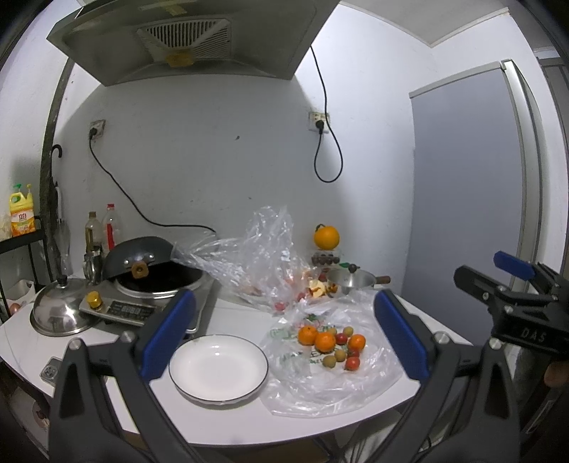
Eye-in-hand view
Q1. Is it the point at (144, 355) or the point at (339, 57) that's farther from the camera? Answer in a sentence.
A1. I think the point at (339, 57).

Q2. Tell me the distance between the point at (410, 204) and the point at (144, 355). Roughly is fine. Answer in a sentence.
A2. I'd say 1196 mm.

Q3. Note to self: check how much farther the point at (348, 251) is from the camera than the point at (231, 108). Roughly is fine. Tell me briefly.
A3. Approximately 195 mm.

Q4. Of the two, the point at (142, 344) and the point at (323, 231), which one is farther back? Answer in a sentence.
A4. The point at (323, 231) sits farther back.

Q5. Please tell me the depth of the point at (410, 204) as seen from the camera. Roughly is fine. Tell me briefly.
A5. Around 998 mm.

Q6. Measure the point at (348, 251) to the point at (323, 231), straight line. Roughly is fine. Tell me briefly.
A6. ~239 mm

